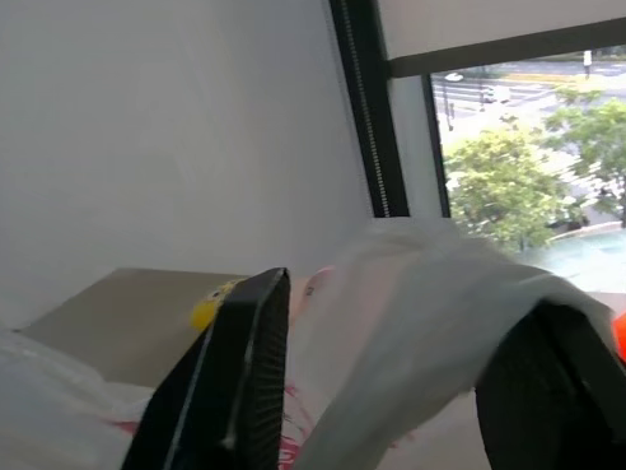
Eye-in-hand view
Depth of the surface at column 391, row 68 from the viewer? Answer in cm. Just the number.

87.8

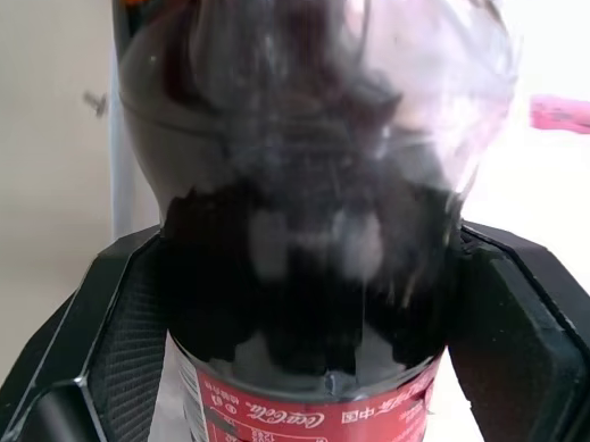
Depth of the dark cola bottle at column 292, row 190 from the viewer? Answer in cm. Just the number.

6.4

